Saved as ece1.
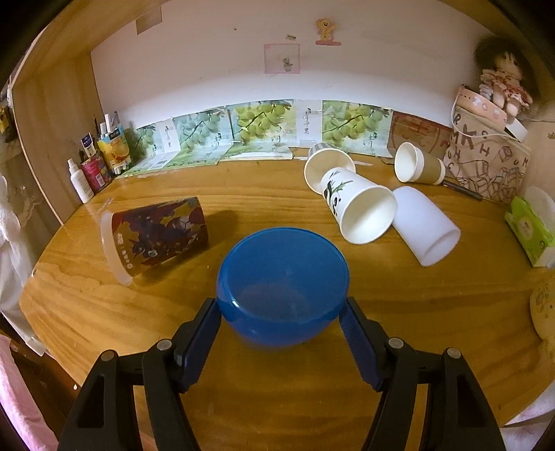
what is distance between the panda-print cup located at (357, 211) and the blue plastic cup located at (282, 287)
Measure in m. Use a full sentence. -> Taking depth into account, the panda-print cup located at (357, 211) and the blue plastic cup located at (282, 287) are 0.165m apart.
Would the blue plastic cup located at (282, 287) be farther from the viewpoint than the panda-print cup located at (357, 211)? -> nope
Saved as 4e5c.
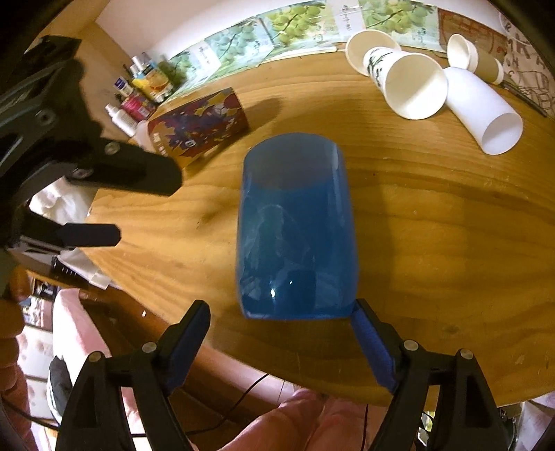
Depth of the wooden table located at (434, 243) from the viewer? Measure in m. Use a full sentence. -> Measured from the camera, the wooden table located at (434, 243) is 0.120m away.
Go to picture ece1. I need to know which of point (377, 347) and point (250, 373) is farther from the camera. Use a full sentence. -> Of point (377, 347) and point (250, 373), the one with the larger depth is point (250, 373).
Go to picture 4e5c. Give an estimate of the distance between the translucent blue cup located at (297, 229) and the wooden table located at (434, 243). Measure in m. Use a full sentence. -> From the translucent blue cup located at (297, 229) to the wooden table located at (434, 243) it is 0.100m.
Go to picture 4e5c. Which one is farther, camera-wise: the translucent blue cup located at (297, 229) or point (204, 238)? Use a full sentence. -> Between the translucent blue cup located at (297, 229) and point (204, 238), the object deeper in the scene is point (204, 238).
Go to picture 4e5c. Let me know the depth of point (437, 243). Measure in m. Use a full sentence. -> Measured from the camera, point (437, 243) is 0.119m away.
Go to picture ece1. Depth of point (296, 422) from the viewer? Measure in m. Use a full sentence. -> The estimated depth of point (296, 422) from the camera is 0.121m.
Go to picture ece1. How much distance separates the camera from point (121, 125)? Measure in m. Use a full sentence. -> The estimated depth of point (121, 125) from the camera is 0.402m.
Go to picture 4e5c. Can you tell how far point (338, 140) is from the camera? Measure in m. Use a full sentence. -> From the look of it, point (338, 140) is 0.176m from the camera.
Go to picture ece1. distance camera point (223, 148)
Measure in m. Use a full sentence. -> Seen from the camera, point (223, 148) lies at a depth of 0.455m.
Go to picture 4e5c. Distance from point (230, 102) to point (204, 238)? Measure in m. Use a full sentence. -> The real-world distance between point (204, 238) and point (230, 102) is approximately 0.144m.
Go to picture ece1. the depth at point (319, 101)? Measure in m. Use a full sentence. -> Relative to the camera, point (319, 101) sits at a depth of 0.371m.
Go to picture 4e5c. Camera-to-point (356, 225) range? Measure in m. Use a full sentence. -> The depth of point (356, 225) is 0.145m.
